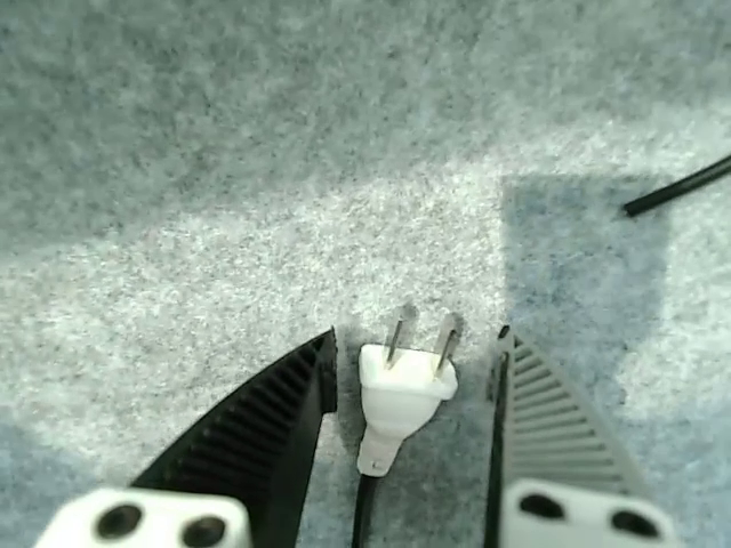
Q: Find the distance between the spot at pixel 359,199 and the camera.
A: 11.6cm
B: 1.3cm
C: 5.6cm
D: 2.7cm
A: A
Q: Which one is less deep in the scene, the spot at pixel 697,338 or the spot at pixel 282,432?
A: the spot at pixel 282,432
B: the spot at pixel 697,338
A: A
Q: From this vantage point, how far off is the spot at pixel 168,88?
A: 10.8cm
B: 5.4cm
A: A
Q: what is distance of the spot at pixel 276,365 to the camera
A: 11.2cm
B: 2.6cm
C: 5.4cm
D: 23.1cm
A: A
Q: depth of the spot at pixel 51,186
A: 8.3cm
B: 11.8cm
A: B
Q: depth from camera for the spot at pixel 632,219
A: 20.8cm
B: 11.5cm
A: B
